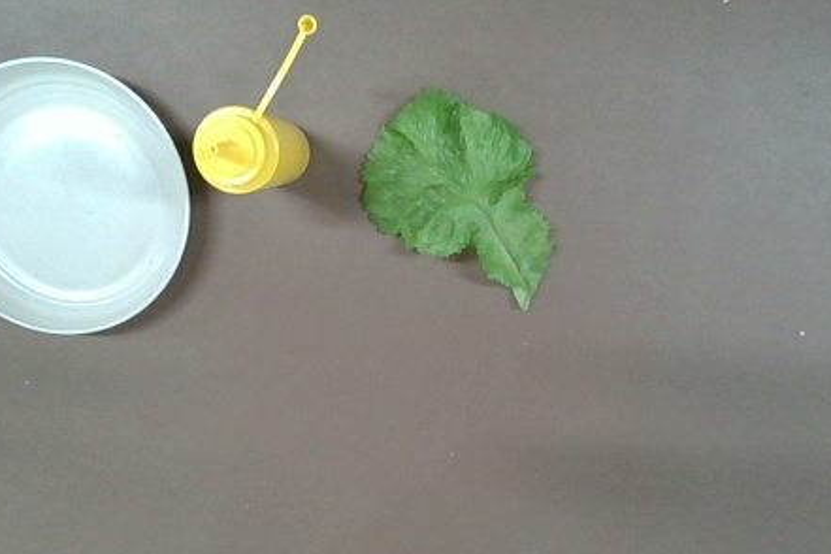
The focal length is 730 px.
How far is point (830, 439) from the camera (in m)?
0.57
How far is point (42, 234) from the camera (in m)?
0.55
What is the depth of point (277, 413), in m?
0.58
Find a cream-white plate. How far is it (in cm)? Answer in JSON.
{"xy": [53, 178], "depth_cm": 53.9}
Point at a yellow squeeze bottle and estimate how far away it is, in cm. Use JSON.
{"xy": [245, 149], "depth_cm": 38.8}
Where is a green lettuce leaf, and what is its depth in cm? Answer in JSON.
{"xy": [447, 172], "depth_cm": 52.0}
